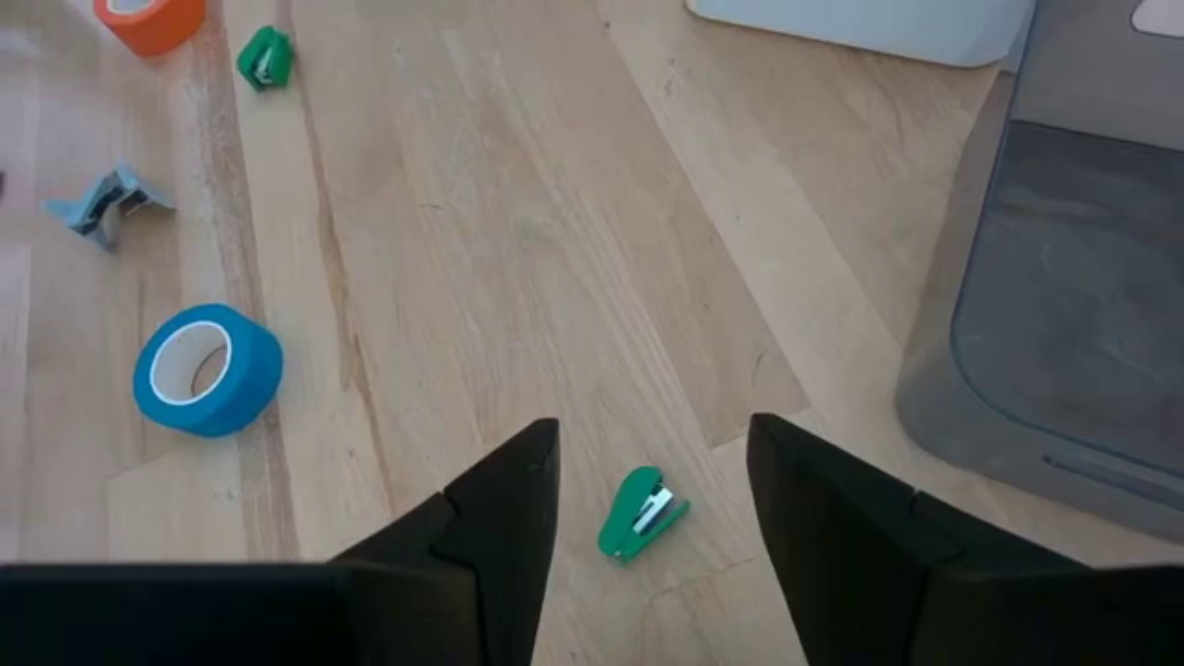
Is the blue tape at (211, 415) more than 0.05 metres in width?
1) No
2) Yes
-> 2
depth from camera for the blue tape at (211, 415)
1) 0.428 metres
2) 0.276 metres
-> 2
